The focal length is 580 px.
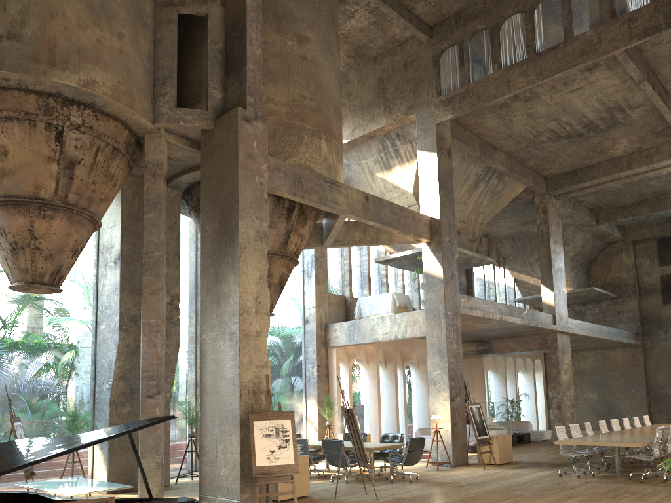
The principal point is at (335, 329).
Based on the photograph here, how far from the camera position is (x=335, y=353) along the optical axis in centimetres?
1759

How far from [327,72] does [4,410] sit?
3706 centimetres

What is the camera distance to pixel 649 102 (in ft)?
50.4

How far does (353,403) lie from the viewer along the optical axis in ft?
202

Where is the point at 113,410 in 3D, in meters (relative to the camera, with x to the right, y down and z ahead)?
(-4.36, 1.59, 11.29)

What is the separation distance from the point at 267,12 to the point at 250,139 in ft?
13.6

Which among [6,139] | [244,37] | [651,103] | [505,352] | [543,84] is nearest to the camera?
[6,139]

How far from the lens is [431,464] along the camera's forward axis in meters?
14.7

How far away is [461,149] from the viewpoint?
17446 millimetres

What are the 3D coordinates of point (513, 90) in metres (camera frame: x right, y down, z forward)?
(4.20, -5.65, 13.58)

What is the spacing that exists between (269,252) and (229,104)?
3.35 m

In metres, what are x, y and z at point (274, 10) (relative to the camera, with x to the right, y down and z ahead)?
(-1.27, -6.61, 11.94)

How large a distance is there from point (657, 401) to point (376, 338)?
16.8 meters

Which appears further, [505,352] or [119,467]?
[505,352]

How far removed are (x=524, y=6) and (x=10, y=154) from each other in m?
11.6

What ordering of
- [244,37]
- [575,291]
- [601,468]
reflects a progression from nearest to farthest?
1. [244,37]
2. [601,468]
3. [575,291]

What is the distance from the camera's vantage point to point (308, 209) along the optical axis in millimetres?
12743

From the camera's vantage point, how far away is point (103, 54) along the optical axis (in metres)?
8.79

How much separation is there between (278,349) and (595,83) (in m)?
47.0

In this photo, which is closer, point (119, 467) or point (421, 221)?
point (119, 467)

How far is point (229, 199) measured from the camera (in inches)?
369

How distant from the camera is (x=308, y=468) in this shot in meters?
10.2

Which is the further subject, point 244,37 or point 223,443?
point 244,37
